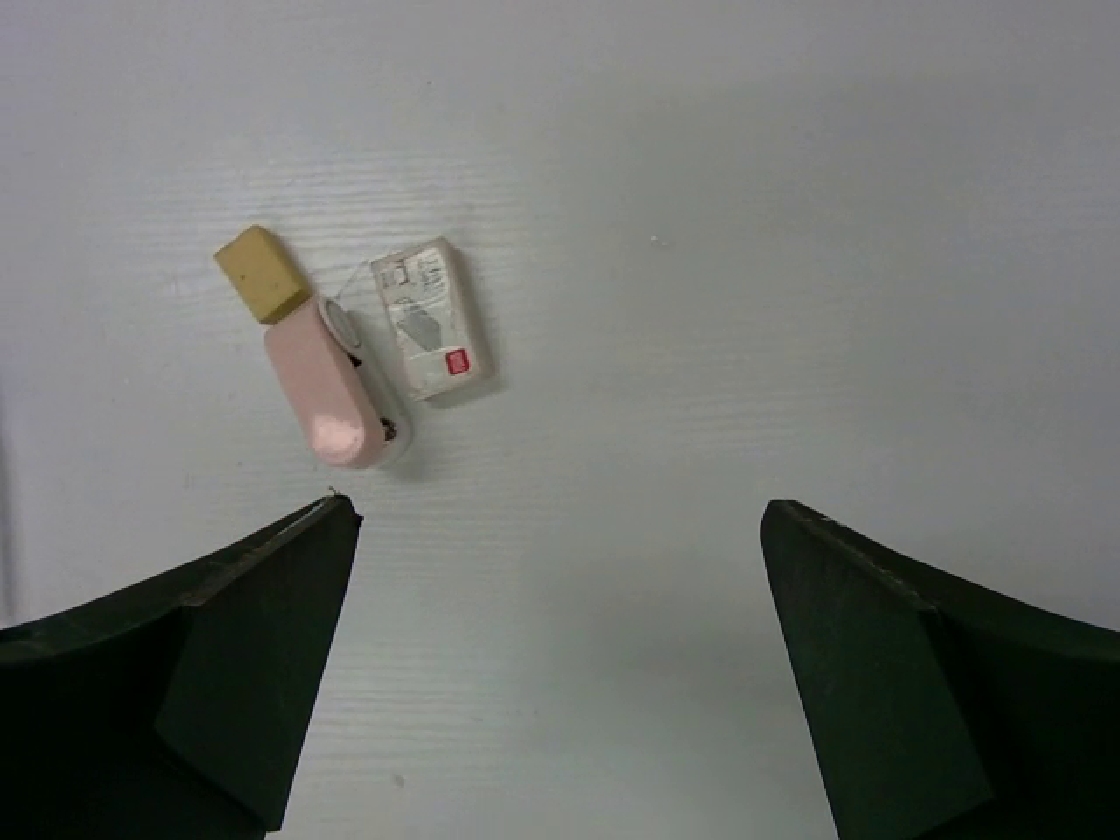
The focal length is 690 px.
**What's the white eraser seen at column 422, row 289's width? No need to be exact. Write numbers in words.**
twenty-nine millimetres

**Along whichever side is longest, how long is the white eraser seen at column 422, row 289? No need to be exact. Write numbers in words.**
fifty-four millimetres

